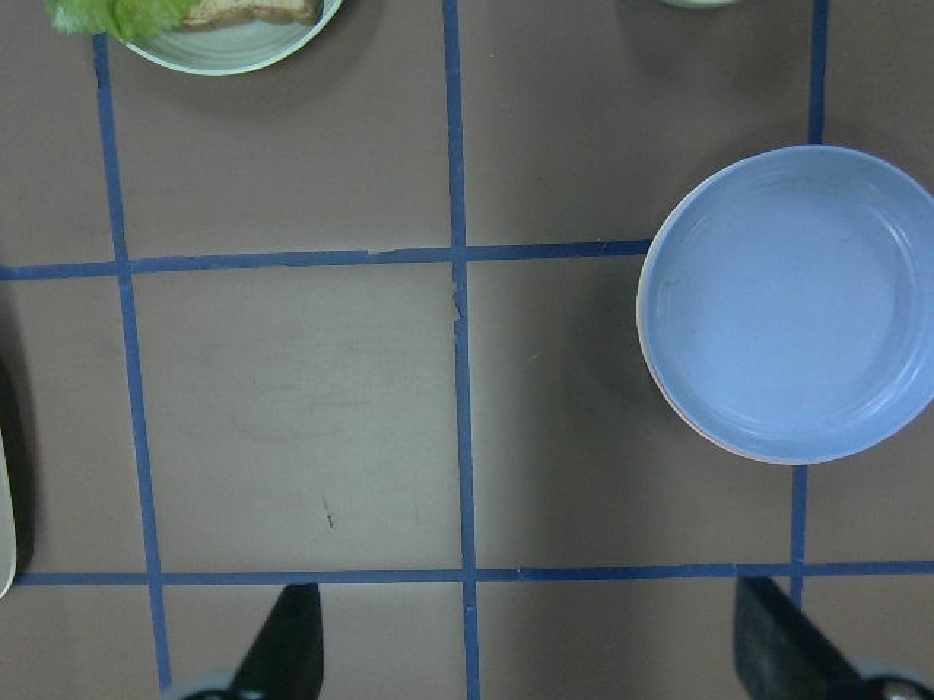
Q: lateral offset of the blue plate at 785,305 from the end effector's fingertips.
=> right by 20.1cm
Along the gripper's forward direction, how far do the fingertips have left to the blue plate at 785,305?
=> 31.5cm
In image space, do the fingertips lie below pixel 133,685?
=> no
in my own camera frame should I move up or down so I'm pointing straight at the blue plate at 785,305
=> up
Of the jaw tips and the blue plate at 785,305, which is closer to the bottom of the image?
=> the jaw tips
